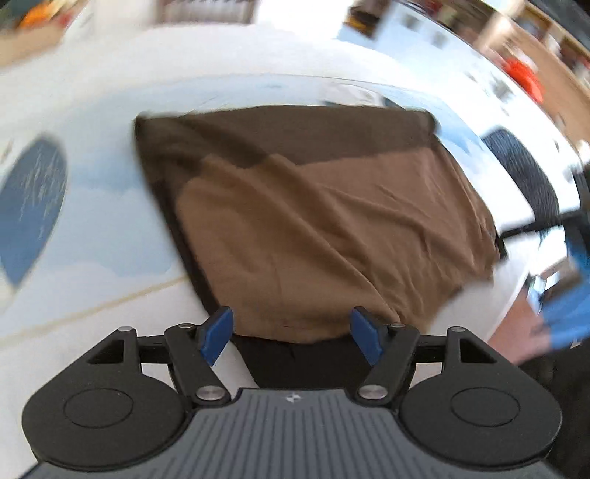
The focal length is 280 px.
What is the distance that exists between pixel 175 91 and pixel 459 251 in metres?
0.382

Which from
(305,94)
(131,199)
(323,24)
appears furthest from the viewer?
(323,24)

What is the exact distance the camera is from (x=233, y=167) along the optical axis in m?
0.221

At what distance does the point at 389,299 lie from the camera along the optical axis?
0.690ft

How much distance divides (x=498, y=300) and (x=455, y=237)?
0.346ft

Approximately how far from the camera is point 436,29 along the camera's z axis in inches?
60.80

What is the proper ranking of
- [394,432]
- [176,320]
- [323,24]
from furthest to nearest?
[323,24] → [176,320] → [394,432]

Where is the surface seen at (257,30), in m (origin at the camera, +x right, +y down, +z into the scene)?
(-0.079, -0.471, 0.468)

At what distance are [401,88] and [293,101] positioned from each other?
35.7cm

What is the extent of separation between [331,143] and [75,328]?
0.293 metres

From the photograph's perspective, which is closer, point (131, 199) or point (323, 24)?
point (131, 199)

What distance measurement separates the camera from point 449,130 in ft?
1.626

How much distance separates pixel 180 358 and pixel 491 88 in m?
2.311

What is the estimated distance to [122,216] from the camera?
178mm

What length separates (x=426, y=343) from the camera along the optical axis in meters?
0.084

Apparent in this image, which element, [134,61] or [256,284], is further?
[134,61]

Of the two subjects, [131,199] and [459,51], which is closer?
[131,199]

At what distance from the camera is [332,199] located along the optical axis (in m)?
0.237

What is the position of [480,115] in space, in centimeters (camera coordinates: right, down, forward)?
(140.7, -97.7, 156.3)

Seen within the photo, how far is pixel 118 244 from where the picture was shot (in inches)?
6.57

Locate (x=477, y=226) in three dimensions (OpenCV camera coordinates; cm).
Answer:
(24.4, -2.5, 30.8)

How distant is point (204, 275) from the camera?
6.89 inches

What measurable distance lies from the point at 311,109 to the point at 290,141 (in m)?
0.077
